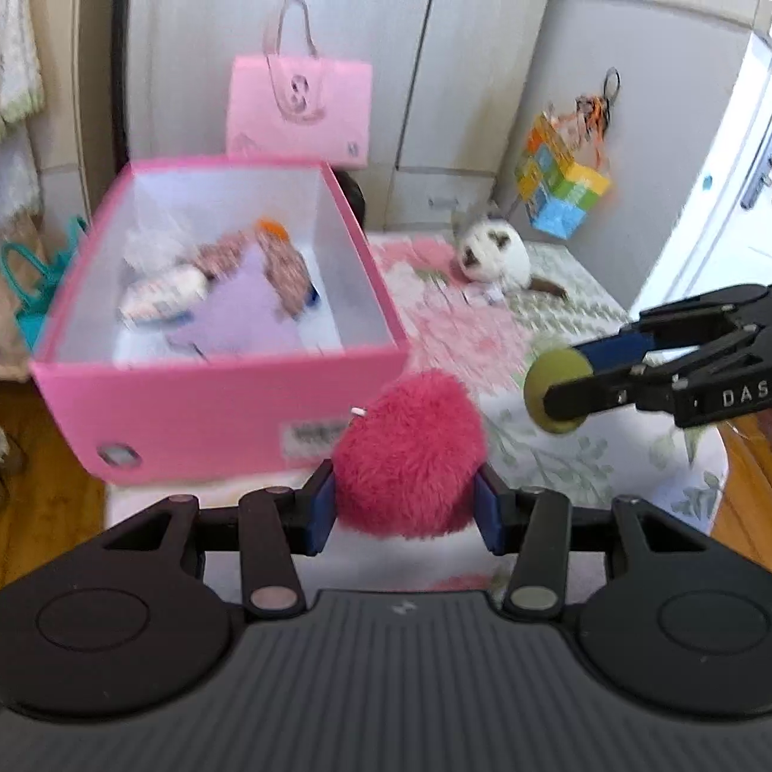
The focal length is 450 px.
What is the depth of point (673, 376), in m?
0.16
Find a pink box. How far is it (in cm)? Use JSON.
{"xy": [144, 419], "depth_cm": 20.5}
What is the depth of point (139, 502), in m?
0.24
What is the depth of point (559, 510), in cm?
9.6
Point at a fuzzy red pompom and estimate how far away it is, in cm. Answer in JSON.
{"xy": [407, 462], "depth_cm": 13.2}
